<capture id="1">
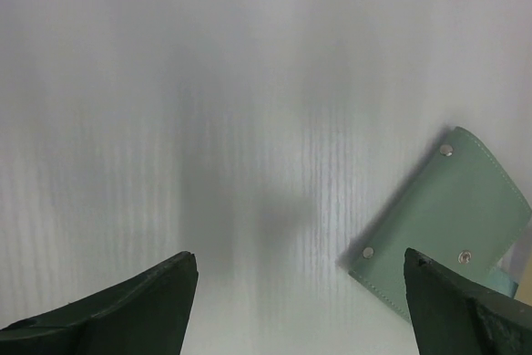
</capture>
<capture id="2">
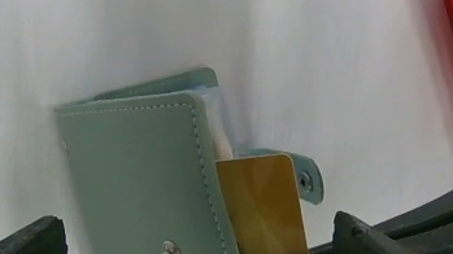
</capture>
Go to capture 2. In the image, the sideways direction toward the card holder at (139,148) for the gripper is left.
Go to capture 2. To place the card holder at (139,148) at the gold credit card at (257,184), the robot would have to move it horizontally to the right in the image.
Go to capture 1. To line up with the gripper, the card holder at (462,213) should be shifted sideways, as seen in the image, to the left.
